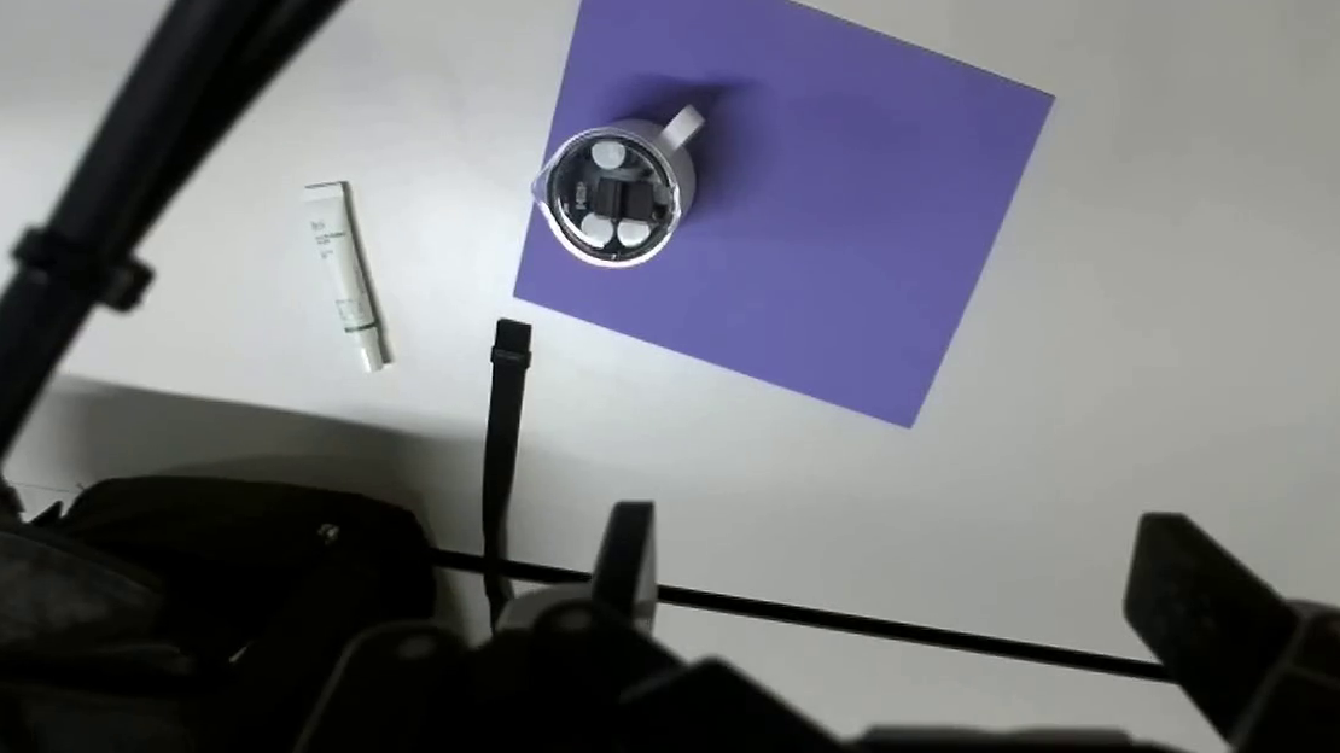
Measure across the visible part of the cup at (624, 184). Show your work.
Actual span ≈ 8.5 cm
Opposite edges: (611, 124), (642, 262)
Span in the image = sqrt((642 - 611)^2 + (262 - 124)^2) = 141 px
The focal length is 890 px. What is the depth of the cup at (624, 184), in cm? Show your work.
Distance = focal length * actual span / span in the image = 890 * 8.5 / 141 = 53.7 cm
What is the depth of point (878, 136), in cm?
61.8
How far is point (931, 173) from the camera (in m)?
0.625
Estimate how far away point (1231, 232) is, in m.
0.629
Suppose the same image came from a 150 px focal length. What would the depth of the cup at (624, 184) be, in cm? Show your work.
Distance = focal length * actual span / span in the image = 150 * 8.5 / 141 = 9.0 cm
